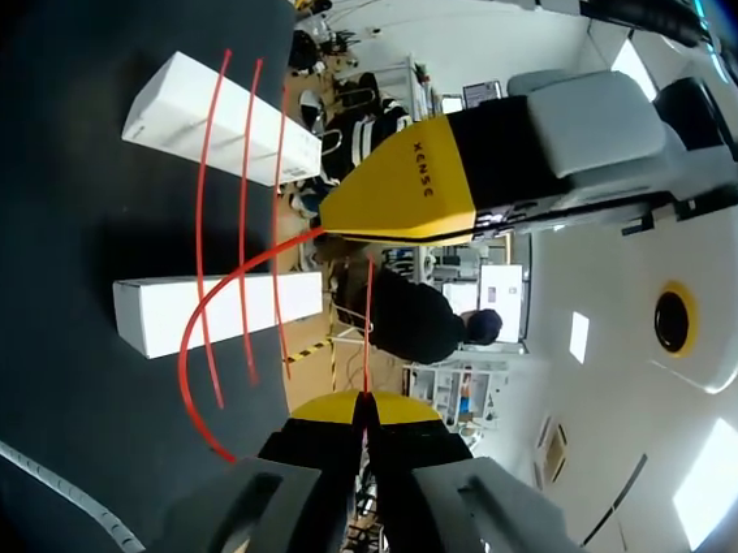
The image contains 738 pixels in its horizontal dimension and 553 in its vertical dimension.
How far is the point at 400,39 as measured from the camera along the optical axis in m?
2.064

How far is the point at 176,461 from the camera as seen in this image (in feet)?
0.805

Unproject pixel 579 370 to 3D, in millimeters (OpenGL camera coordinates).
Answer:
(2661, -1190, -2555)

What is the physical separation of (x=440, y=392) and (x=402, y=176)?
15.980 feet

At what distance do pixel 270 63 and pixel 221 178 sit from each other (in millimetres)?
276

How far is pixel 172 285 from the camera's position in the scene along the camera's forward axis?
19.1 centimetres

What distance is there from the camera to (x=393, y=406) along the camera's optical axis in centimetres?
8.7

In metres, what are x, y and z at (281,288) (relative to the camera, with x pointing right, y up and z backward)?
(-0.109, -0.015, -0.331)

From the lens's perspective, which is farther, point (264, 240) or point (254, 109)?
point (264, 240)

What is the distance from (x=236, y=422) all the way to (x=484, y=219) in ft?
1.524

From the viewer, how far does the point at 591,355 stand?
2323 mm

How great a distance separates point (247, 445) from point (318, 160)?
0.494 meters

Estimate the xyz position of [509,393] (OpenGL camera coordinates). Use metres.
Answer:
(2.410, -2.012, -3.955)

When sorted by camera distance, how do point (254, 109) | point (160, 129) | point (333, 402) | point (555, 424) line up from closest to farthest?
point (333, 402) < point (160, 129) < point (254, 109) < point (555, 424)

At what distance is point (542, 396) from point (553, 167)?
5.141 meters

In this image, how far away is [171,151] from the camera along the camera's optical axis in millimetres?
252

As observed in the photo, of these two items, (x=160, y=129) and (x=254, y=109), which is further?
(x=254, y=109)

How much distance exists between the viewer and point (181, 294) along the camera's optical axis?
20.0cm

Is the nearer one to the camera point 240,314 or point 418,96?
point 240,314

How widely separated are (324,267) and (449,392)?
3.437 metres

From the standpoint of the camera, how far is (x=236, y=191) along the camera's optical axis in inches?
14.85

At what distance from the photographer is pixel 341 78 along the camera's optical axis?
201.9 cm

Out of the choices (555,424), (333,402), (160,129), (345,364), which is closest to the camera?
(333,402)
